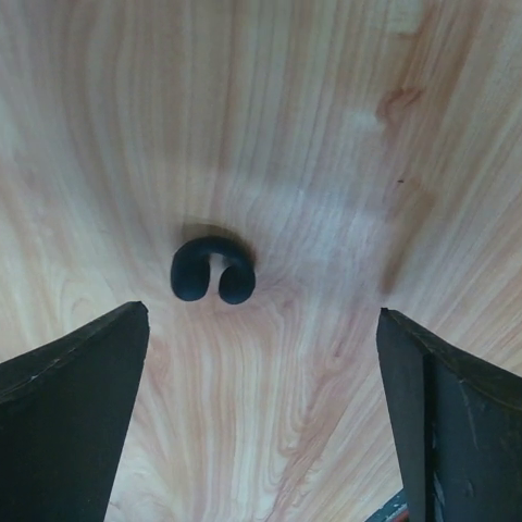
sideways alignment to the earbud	left by 0.020 metres
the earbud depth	0.142 metres
